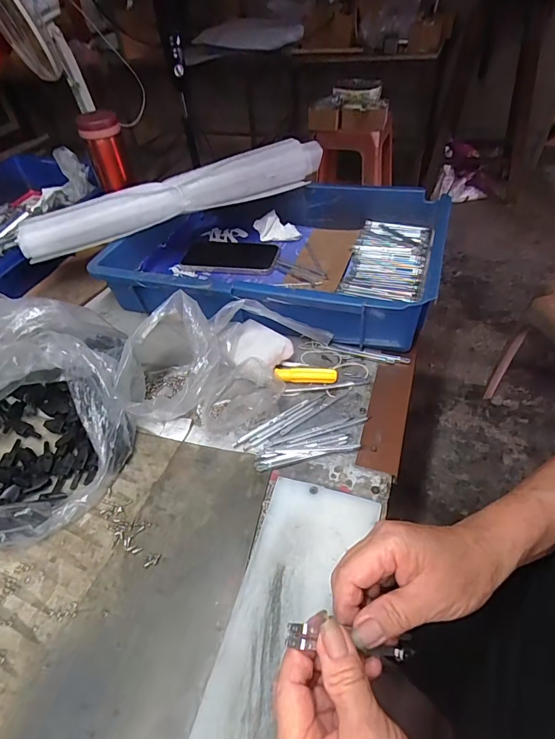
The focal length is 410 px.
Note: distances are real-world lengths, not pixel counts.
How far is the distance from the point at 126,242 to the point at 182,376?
8.99 inches

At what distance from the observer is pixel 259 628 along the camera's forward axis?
0.29m

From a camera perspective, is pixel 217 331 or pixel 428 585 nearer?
pixel 428 585

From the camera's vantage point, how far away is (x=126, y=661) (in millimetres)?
295

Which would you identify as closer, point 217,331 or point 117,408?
point 117,408

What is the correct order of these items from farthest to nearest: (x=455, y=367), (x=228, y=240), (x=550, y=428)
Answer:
(x=455, y=367) → (x=550, y=428) → (x=228, y=240)

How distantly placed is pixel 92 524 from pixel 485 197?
1946 millimetres

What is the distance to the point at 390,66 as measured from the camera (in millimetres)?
1355

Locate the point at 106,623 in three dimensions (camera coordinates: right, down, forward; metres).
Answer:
(-0.129, 0.192, 0.312)

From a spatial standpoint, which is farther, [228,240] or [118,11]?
[118,11]

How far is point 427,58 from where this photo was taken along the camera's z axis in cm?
126.0

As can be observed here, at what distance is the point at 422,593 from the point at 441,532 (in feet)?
0.13

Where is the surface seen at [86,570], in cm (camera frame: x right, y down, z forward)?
(-15.7, 16.6, 34.1)

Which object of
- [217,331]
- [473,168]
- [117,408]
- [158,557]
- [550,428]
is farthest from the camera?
[473,168]

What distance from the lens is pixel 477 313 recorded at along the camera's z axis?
138.5 centimetres

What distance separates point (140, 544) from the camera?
35.2cm

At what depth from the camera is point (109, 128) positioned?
23.27 inches

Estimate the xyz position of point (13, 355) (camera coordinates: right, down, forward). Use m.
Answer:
(-0.251, -0.013, 0.393)

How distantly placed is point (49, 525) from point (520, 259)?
5.508 ft

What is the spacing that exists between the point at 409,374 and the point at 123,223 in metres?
0.41

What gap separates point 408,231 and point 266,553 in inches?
19.19

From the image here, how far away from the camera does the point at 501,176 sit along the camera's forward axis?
173.1 cm

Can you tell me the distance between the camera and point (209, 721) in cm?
25.9
